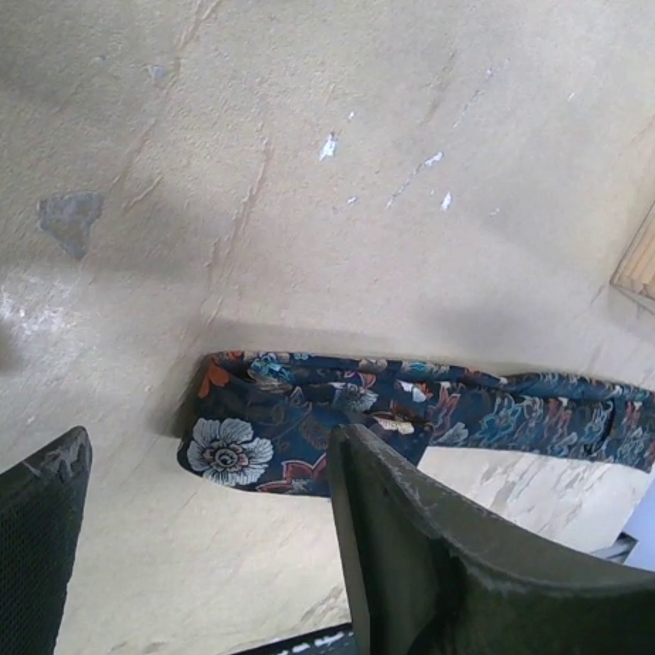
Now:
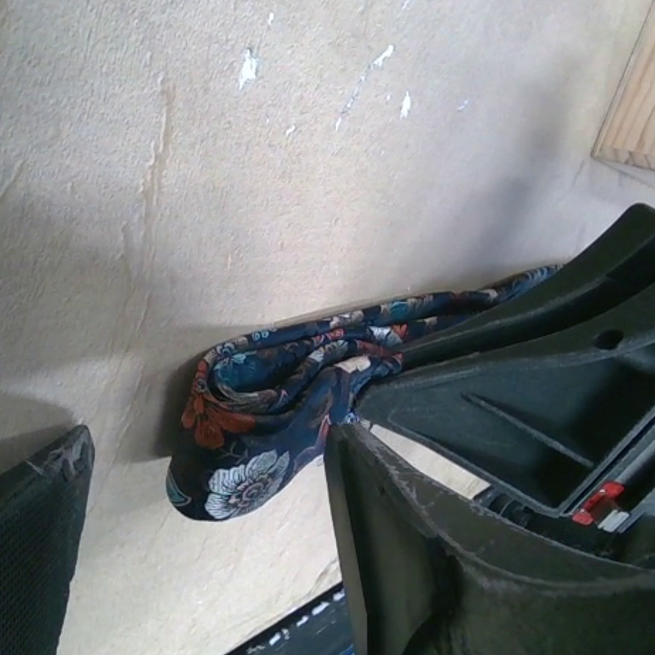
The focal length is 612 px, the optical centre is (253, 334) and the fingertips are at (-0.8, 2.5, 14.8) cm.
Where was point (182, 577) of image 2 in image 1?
[189, 563]
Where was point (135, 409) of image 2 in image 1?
[181, 385]
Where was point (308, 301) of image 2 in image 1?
[342, 342]
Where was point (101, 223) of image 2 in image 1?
[201, 235]
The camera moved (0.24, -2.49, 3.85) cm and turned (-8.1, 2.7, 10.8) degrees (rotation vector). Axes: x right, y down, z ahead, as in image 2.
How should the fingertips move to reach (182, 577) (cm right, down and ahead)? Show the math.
In image 1: (189, 563)
Lens distortion: small
Corrected for the turn = (189, 563) rotated by (8.1, -2.7, -10.8) degrees = (198, 480)
Disparity in y = 480 − 577 = -97 px
Pixels from centre = 480 − 334 = 146 px
Depth = (focal length × move down − pixels from centre × move ahead) ÷ disparity = (612 × (-2.49) − 146 × 3.85) ÷ (-97) = (-1523.88 − 562.1) ÷ (-97) = -2085.98 ÷ (-97) = 21.5 cm
Right of the camera = (x − centre x) × depth ÷ focal length = (182 − 253) × 21.5 ÷ 612 = -2.5 cm
Down from the camera = (y − centre y) × depth ÷ focal length = (577 − 334) × 21.5 ÷ 612 = 8.5 cm
Offset = (right, down, depth) − fingertips = (-2.5, 8.5, 21.5) − (-0.8, 2.5, 14.8) = (-1.7, 6.0, 6.7) cm
If I closed now, would that point be between the fingertips? no
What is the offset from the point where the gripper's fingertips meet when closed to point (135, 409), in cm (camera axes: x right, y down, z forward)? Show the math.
In image 1: (181, 385)
Lens distortion: small
Corrected for the turn = (181, 385) rotated by (8.1, -2.7, -10.8) degrees = (155, 314)
Disparity in y = 314 − 409 = -95 px
Pixels from centre = 314 − 334 = -20 px
Depth = (focal length × move down − pixels from centre × move ahead) ÷ disparity = (612 × (-2.49) − (-20) × 3.85) ÷ (-95) = (-1523.88 − (-77)) ÷ (-95) = -1446.88 ÷ (-95) = 15.2 cm
Right of the camera = (x − centre x) × depth ÷ focal length = (135 − 253) × 15.2 ÷ 612 = -2.9 cm
Down from the camera = (y − centre y) × depth ÷ focal length = (409 − 334) × 15.2 ÷ 612 = 1.9 cm
Offset = (right, down, depth) − fingertips = (-2.9, 1.9, 15.2) − (-0.8, 2.5, 14.8) = (-2.1, -0.6, 0.4) cm
If I closed now, would that point be between the fingertips? maybe
